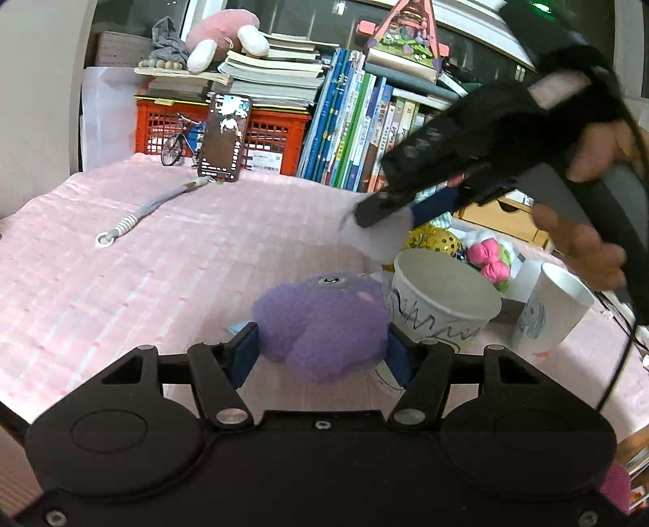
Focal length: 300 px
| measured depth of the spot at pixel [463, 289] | 8 in. |
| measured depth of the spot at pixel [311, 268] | 13 in. |
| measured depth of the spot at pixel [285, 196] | 20 in. |
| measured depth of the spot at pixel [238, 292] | 10 in. |
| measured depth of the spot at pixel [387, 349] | 5 in. |
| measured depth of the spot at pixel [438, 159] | 5 in. |
